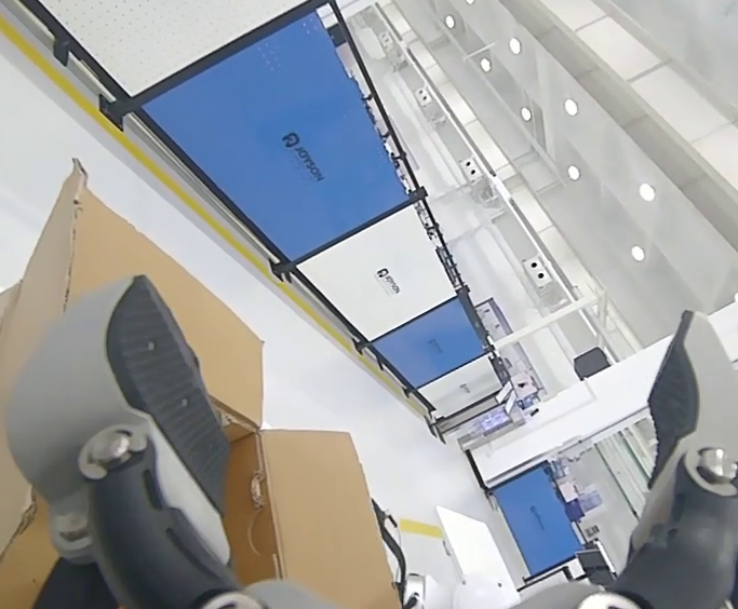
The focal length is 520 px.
Using depth, how far is the spot at (508, 460) from the spot at (482, 41) in feet? Just the number. -> 19.5
Straight-line distance, the spot at (72, 593) to the spot at (400, 410) in feet? Just the number. -> 17.2
the camera and the spot at (72, 593) more than 0.2 feet apart? -> yes
Checking: how far is the spot at (294, 556) from my camera right now in feet? Just the number. -> 1.7
